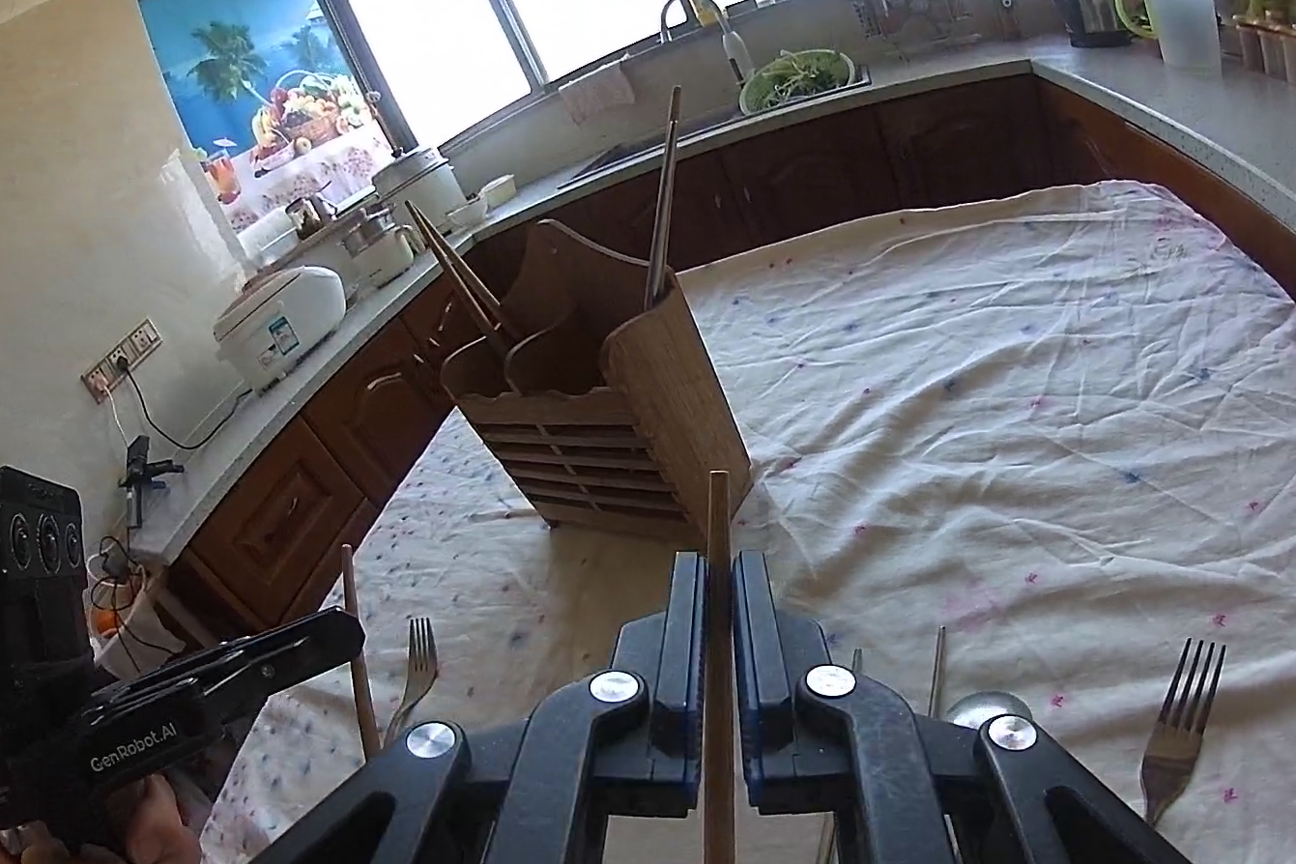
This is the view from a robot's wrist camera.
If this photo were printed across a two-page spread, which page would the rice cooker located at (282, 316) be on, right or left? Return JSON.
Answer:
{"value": "left"}
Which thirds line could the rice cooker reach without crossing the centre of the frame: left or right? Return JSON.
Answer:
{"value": "left"}
